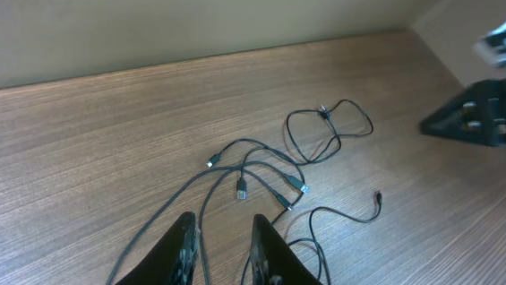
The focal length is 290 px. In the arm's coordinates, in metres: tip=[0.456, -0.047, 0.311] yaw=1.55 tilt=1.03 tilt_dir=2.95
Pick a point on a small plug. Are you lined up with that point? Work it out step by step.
Small plug: pixel (241, 183)
Where the gripper would land, going straight down: (151, 281)
Gap right in the image ≈ 0.120 m
Gap up in the image ≈ 0.143 m
Image right, in the arm's axes = (cos(yaw), sin(yaw)) = (cos(1.55), sin(1.55)) = (0.021, 1.000)
Image up, in the arm's axes = (-sin(yaw), cos(yaw)) = (-1.000, 0.021)
Move = gap right * image right + gap up * image up = 0.120 * (0.021, 1.000) + 0.143 * (-1.000, 0.021) = (-0.140, 0.123) m
Target = tip + move = (0.456, -0.047) + (-0.140, 0.123) = (0.316, 0.076) m
Length of the move = sqrt((-0.140)^2 + 0.123^2) = 0.186 m
Lined up (within 0.02 m)? 0.186 >= 0.02, so no
